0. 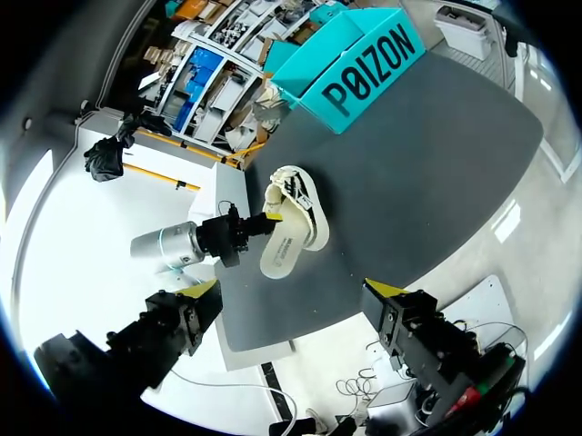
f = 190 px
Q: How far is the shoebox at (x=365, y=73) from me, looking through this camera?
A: 32.8 centimetres
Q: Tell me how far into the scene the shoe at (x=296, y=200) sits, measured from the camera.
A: 41.4 centimetres
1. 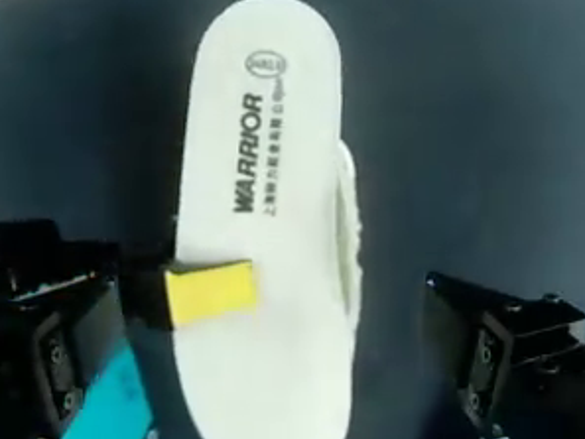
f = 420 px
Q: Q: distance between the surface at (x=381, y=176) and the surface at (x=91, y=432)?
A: 36.0 centimetres
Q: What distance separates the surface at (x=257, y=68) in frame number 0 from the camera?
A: 161.5 centimetres
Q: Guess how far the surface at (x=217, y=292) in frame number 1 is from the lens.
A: 17.5 centimetres
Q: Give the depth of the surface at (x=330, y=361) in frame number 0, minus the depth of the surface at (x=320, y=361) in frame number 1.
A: 84.6 centimetres
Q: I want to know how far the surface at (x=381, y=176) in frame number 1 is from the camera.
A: 34.3 centimetres
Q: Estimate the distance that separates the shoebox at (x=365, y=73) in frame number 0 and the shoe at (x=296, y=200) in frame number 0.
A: 34.7 centimetres
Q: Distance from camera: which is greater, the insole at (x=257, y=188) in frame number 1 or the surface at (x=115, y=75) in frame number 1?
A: The surface at (x=115, y=75) in frame number 1
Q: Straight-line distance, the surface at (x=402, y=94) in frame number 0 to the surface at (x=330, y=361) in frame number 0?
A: 148.9 centimetres
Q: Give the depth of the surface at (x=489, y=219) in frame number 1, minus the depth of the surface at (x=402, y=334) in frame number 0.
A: 28.4 centimetres
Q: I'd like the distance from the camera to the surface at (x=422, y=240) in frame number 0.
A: 27.1 centimetres
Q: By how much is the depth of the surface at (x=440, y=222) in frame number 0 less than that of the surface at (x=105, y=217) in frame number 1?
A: 13.3 centimetres
